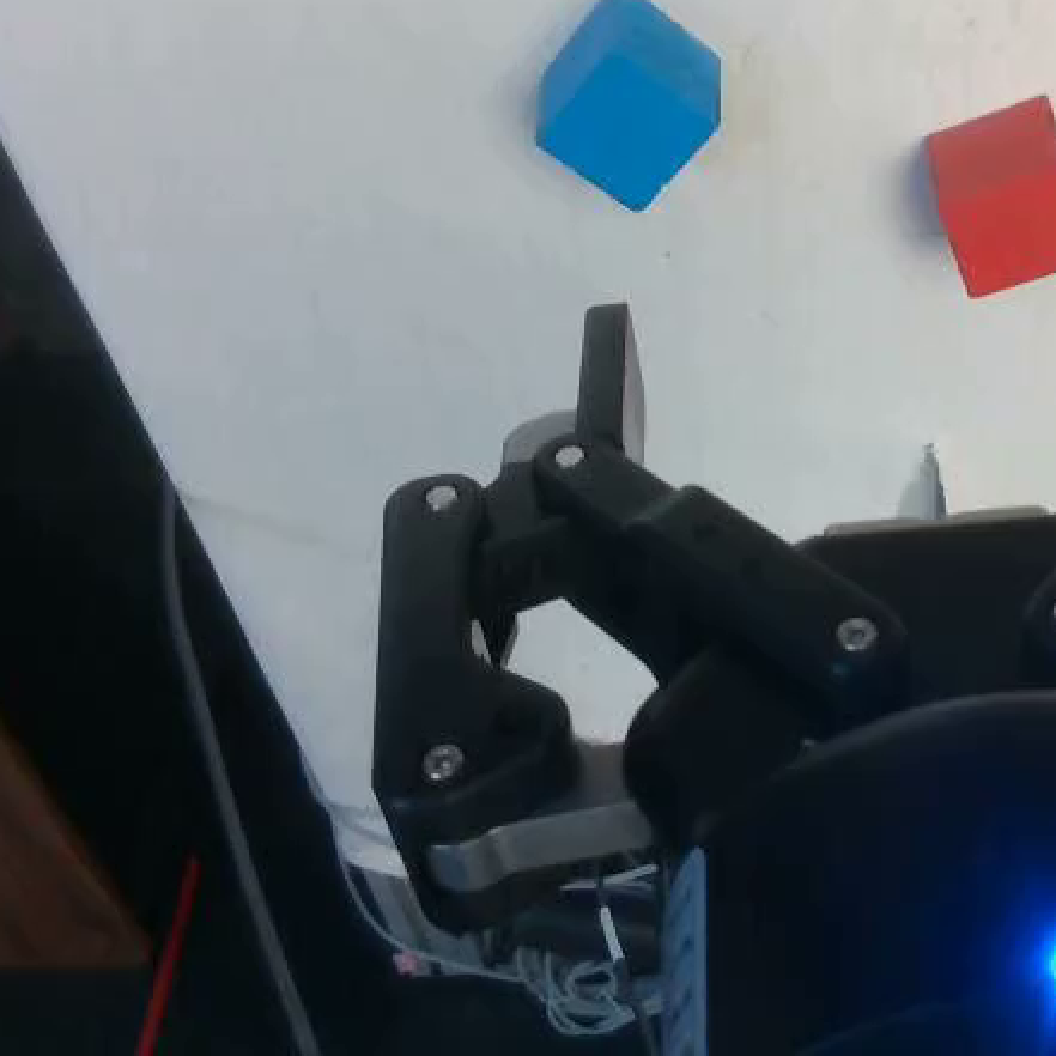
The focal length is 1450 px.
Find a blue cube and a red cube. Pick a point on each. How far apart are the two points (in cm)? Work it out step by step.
Blue cube: pixel (630, 94), depth ≈ 51.5 cm
Red cube: pixel (1006, 197), depth ≈ 54.6 cm
Offset across the image ≈ 14.2 cm
Depth offset = 54.6 - 51.5 = 3.1 cm
Distance = sqrt(offset across the image^2 + depth offset^2) = sqrt(14.2^2 + 3.1^2) = 14.5 cm
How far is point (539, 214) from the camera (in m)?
0.61
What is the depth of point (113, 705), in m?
1.54
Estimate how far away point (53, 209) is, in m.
0.61
